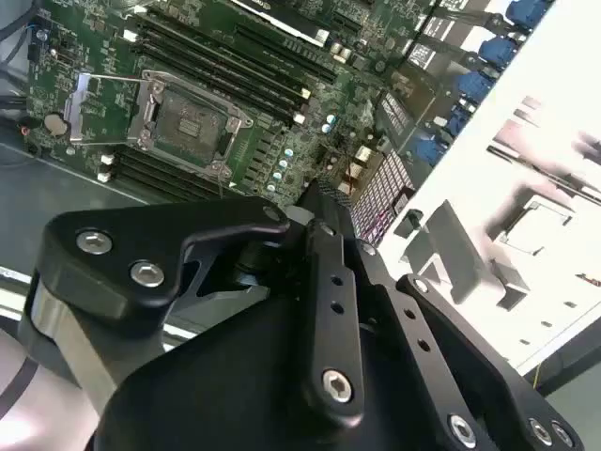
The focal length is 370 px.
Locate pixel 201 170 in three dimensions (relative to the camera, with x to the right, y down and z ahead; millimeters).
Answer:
(-96, -51, 365)

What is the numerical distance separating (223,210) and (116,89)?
28.8cm

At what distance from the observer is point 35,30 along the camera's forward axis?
0.304m

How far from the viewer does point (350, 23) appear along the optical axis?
0.291 meters

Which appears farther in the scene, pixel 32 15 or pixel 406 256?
pixel 406 256

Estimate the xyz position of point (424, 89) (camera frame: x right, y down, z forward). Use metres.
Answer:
(0.079, -0.083, 0.232)

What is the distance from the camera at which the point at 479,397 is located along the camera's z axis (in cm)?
9.4

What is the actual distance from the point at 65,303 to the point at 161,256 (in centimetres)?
1.9

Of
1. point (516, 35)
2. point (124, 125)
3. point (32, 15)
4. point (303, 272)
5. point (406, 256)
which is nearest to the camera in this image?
point (303, 272)

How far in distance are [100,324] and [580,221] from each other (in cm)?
47.5

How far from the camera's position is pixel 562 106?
0.333 metres

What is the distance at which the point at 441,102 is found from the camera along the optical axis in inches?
8.47

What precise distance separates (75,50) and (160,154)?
0.354 feet

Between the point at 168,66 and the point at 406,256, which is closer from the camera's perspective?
the point at 168,66

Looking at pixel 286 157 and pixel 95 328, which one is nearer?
pixel 95 328

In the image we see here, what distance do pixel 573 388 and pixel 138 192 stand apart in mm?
2141

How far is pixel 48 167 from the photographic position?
356 mm

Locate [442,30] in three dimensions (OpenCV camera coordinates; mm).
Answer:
(107, -143, 274)

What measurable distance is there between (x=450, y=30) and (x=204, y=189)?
255 millimetres

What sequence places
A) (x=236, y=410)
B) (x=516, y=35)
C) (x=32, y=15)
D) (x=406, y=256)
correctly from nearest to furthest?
(x=236, y=410), (x=516, y=35), (x=32, y=15), (x=406, y=256)

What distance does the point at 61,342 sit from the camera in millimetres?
73

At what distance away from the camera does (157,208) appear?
93mm

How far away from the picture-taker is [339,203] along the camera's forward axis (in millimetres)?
159
